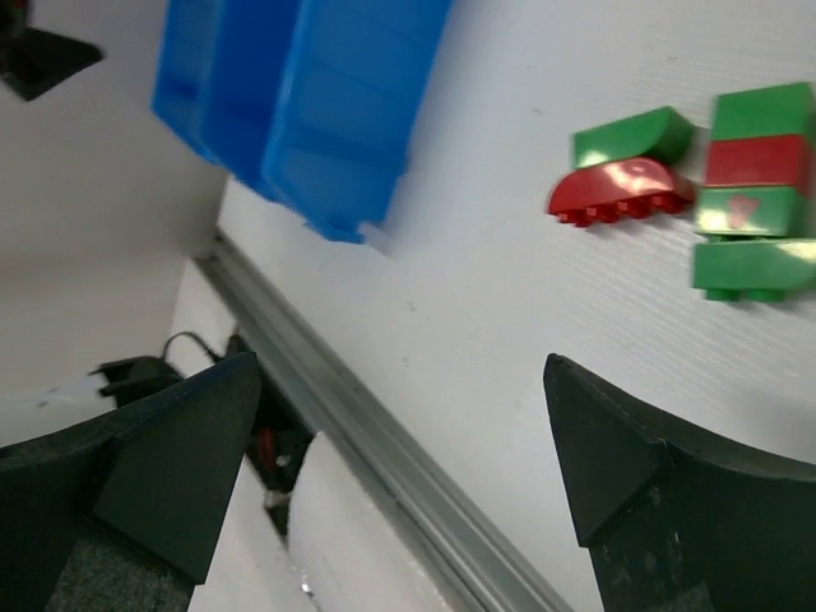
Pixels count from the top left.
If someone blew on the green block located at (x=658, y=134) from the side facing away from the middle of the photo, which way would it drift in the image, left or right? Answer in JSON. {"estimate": "left"}
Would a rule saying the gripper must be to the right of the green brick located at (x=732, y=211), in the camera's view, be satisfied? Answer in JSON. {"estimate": "no"}
